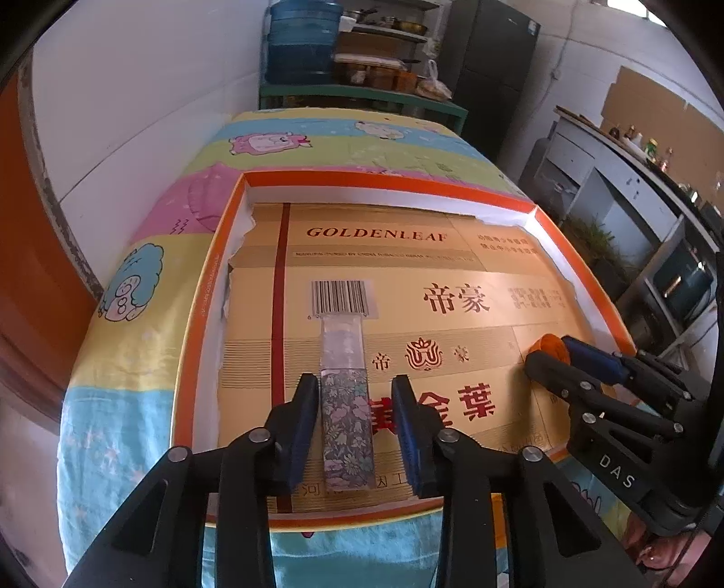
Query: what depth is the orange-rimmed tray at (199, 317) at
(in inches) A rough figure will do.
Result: 5 inches
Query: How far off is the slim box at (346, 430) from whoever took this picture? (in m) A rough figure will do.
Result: 0.10 metres
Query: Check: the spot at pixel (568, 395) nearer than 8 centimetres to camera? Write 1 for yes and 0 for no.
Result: 0
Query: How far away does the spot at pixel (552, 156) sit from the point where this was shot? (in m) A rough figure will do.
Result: 1.04 metres
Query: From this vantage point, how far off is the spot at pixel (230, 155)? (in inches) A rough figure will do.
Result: 11 inches
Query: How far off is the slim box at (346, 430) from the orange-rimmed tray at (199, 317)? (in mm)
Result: 82 millimetres
